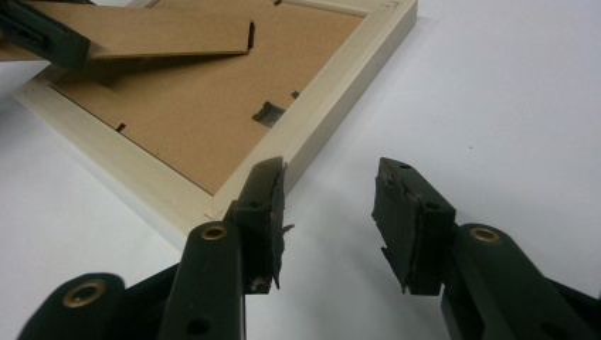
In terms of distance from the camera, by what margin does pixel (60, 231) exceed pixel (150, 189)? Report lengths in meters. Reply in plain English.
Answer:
Along the optical axis, pixel (60, 231) is offset behind pixel (150, 189) by 0.025 metres.
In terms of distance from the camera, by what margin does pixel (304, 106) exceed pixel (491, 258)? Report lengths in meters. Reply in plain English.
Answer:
Along the optical axis, pixel (304, 106) is offset behind pixel (491, 258) by 0.107 metres.
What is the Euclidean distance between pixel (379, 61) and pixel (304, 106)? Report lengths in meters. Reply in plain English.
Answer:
Pixel (304, 106) lies at a distance from pixel (379, 61) of about 0.059 metres.
